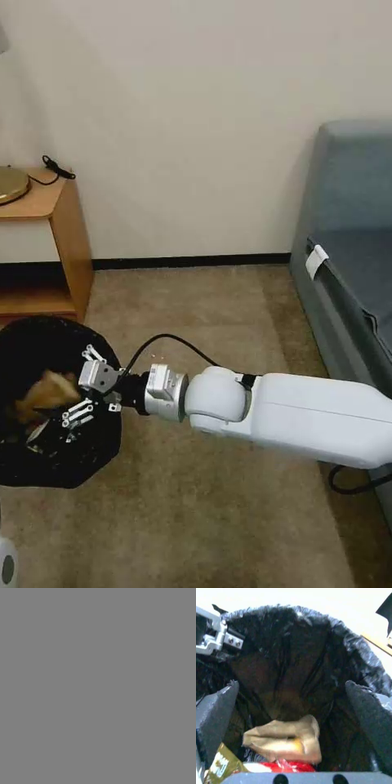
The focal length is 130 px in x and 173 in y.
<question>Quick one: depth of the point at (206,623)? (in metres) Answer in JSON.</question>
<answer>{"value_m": 0.154}</answer>
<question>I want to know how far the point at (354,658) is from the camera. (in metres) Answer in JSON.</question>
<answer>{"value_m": 0.183}</answer>
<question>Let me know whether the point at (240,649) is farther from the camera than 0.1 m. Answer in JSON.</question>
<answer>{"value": true}</answer>
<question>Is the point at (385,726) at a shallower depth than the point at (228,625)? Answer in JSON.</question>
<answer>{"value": true}</answer>
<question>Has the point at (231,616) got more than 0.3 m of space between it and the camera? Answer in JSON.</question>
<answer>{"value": false}</answer>
